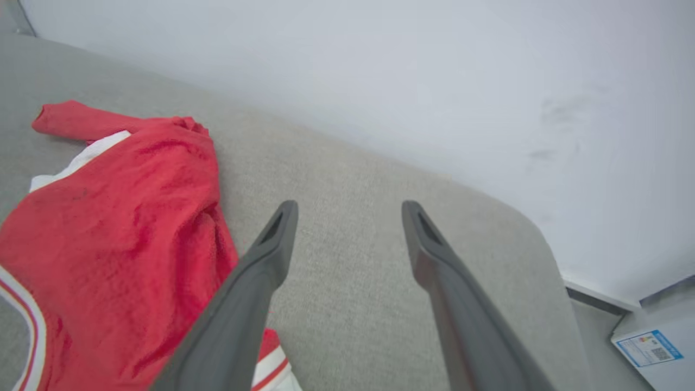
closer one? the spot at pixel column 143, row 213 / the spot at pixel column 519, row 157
the spot at pixel column 143, row 213
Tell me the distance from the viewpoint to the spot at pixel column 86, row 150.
25.5 cm
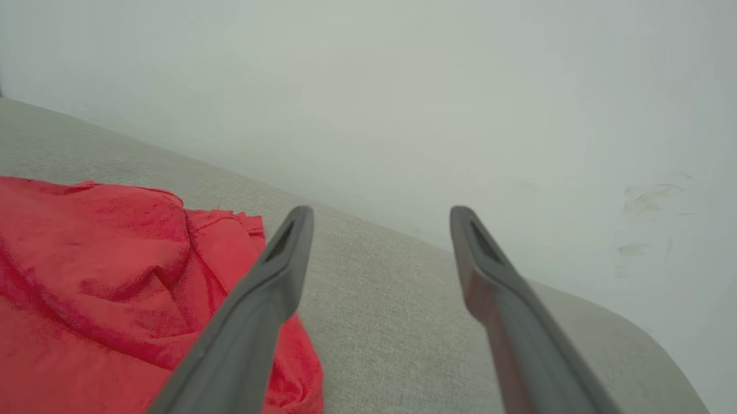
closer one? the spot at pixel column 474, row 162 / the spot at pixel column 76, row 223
the spot at pixel column 76, row 223
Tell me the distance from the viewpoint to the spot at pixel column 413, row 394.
25.3 cm
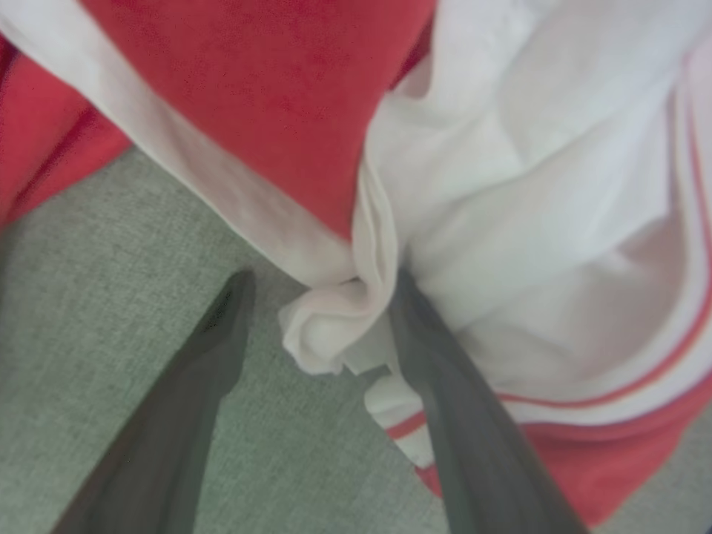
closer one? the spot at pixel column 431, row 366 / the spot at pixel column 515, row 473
the spot at pixel column 515, row 473
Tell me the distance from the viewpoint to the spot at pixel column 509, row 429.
6.4 cm
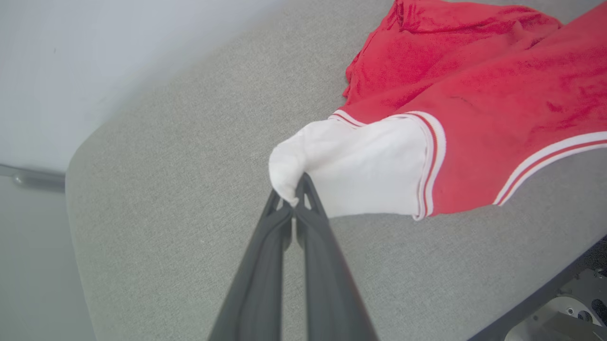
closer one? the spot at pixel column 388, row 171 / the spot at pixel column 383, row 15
the spot at pixel column 388, row 171
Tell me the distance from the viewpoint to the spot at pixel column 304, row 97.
32.2 cm
